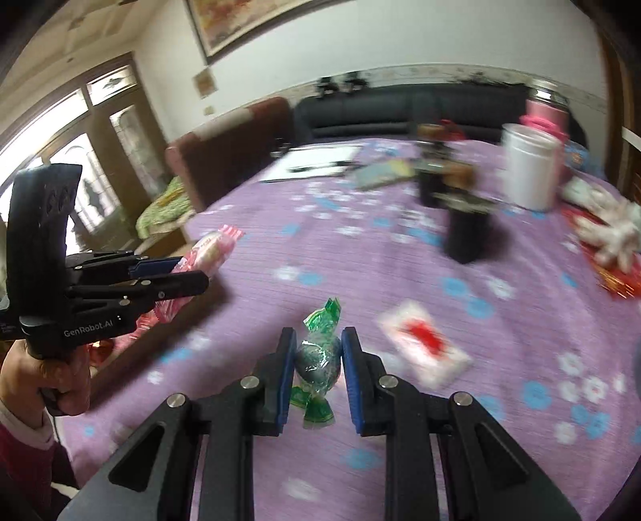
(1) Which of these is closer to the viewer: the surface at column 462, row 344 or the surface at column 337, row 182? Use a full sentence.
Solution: Comparing the surface at column 462, row 344 with the surface at column 337, row 182, the nearer to the camera is the surface at column 462, row 344.
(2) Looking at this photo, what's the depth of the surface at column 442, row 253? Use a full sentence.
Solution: The estimated depth of the surface at column 442, row 253 from the camera is 0.234m.
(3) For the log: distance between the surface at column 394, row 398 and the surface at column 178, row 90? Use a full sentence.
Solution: A straight line from the surface at column 394, row 398 to the surface at column 178, row 90 would be 3.235m long.
